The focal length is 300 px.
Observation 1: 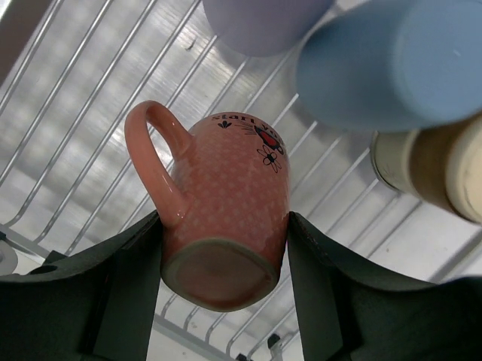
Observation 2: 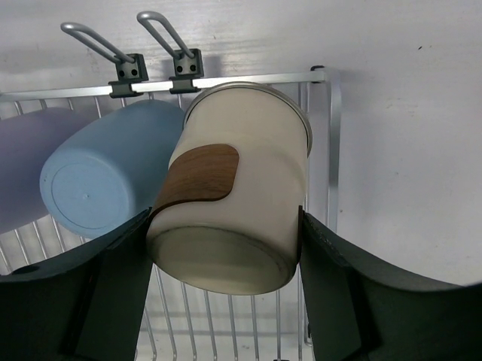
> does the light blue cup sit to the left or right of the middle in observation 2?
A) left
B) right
A)
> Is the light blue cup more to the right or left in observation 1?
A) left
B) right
B)
